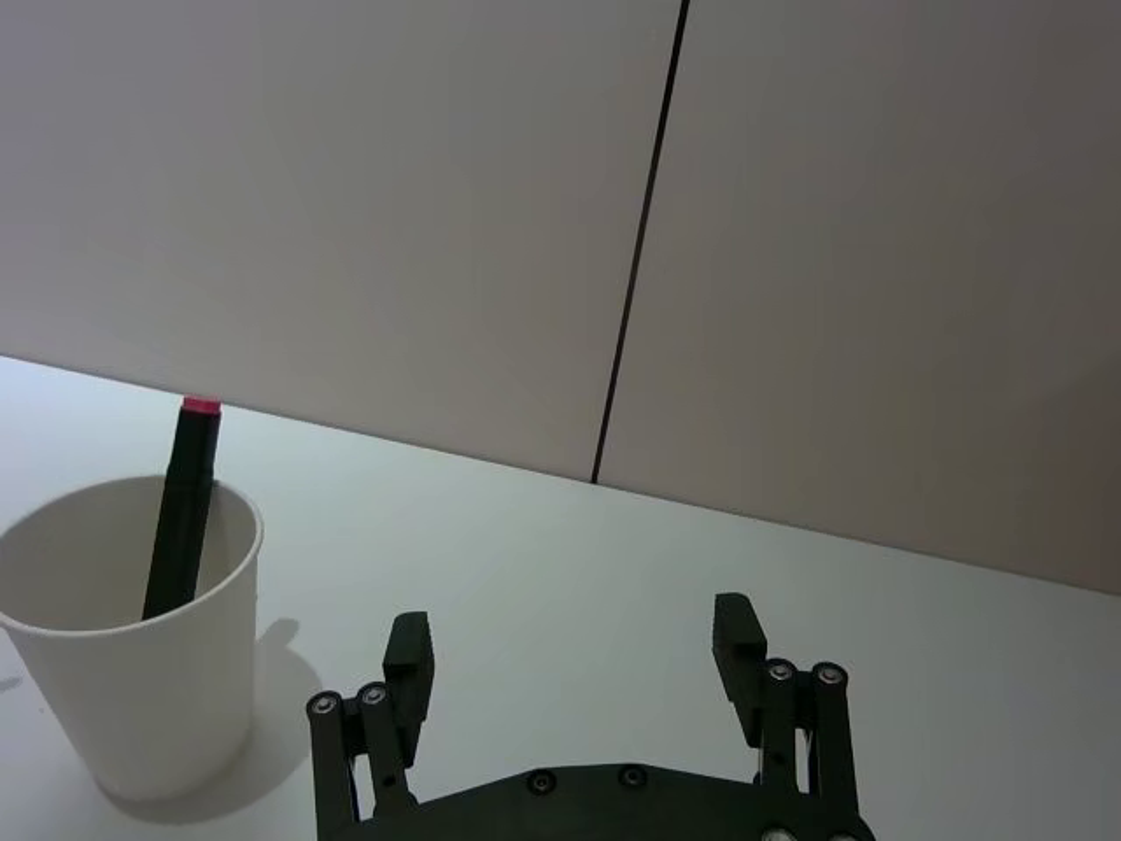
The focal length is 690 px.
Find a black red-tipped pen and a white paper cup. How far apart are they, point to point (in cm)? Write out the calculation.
Black red-tipped pen: pixel (181, 501), depth ≈ 30.6 cm
White paper cup: pixel (132, 633), depth ≈ 25.4 cm
Difference across the image ≈ 4.4 cm
Depth difference = 30.6 - 25.4 = 5.2 cm
Total distance = √(difference across the image² + depth difference²) = √(4.4² + 5.2²) = 6.8 cm
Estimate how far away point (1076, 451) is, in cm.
51.7
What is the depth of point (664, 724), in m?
0.398
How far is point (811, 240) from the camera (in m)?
0.474
